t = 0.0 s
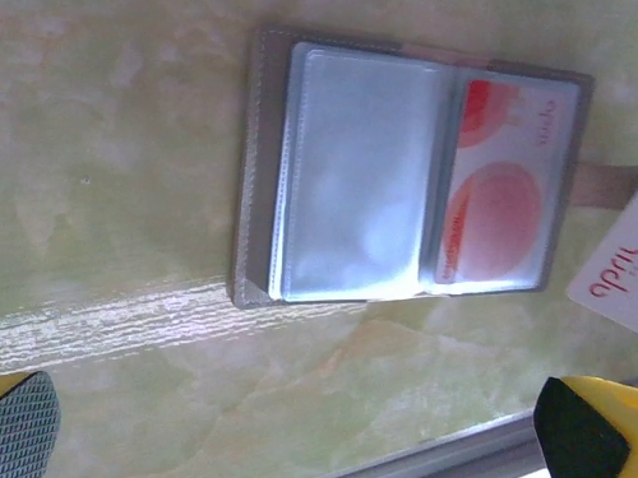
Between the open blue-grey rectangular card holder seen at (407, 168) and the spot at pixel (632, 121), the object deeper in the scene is the spot at pixel (632, 121).
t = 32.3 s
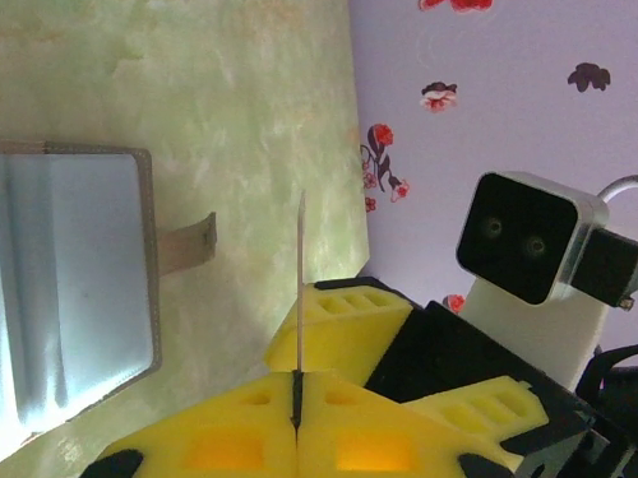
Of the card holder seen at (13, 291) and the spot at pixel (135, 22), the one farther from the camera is the spot at pixel (135, 22).
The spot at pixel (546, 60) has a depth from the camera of 0.575 m.
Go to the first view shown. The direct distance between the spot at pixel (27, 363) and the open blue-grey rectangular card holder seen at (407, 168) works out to 0.155 m.
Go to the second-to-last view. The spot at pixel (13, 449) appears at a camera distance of 0.080 m.
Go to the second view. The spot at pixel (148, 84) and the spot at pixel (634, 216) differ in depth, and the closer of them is the spot at pixel (148, 84).
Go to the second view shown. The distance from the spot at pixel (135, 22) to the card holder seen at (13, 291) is 0.138 m.
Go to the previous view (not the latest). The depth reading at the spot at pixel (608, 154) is 0.250 m.
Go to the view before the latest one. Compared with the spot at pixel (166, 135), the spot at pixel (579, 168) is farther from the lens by 0.075 m.
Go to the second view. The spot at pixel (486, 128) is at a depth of 0.612 m.
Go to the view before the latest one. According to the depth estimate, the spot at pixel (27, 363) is 0.170 m from the camera.
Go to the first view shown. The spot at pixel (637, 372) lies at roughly 0.307 m from the camera.
